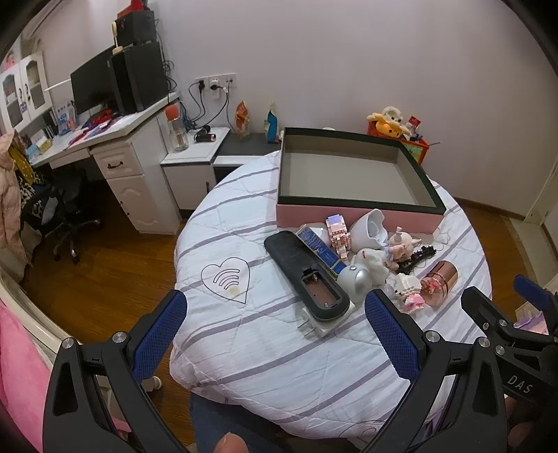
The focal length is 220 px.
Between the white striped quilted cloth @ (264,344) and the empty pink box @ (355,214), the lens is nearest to the white striped quilted cloth.
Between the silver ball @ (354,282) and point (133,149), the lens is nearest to the silver ball @ (354,282).
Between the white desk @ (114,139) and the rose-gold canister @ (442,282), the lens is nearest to the rose-gold canister.
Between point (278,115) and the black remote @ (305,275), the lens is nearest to the black remote @ (305,275).
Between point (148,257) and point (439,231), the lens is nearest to point (439,231).
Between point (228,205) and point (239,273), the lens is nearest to point (239,273).
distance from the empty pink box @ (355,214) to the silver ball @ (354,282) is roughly 4 inches
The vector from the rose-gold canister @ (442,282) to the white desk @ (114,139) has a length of 46 inches.
